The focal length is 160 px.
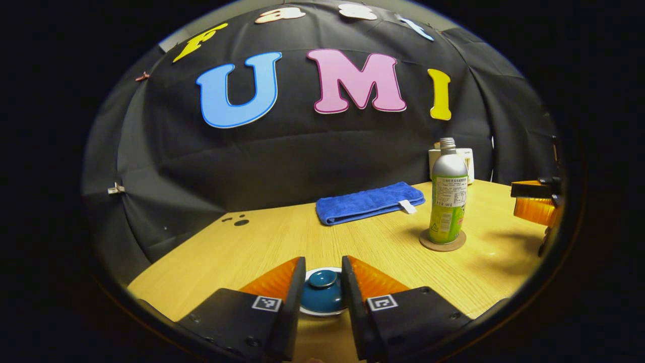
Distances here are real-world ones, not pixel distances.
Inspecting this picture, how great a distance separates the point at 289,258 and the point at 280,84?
599 mm

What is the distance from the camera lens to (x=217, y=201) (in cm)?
57.4

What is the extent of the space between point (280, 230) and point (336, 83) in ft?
1.920

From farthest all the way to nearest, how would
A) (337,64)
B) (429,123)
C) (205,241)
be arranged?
(429,123), (337,64), (205,241)

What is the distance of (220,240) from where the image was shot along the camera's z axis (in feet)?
1.148

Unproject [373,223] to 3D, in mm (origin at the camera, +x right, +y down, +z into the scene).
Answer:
(114, 105, 372)

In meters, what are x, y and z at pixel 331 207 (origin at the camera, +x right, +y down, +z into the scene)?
(0.016, 0.075, 0.469)

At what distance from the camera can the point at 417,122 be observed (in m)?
0.567

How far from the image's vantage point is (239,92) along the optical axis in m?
0.434

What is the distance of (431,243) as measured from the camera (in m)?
0.222

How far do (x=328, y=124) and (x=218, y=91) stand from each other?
1.497 feet

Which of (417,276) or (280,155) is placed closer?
(417,276)

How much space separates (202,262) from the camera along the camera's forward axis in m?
0.226

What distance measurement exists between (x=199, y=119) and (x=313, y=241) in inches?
24.54

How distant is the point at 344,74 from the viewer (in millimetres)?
475

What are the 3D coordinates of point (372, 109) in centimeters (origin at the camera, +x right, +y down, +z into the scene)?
(17.4, -32.4, 53.3)

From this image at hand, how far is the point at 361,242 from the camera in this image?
0.965 ft

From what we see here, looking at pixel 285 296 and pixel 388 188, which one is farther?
pixel 388 188

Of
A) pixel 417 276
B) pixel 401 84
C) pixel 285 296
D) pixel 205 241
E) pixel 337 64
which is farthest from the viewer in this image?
pixel 401 84

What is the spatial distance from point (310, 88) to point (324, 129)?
185 mm

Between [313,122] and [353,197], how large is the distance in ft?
1.067

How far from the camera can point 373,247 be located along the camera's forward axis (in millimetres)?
266
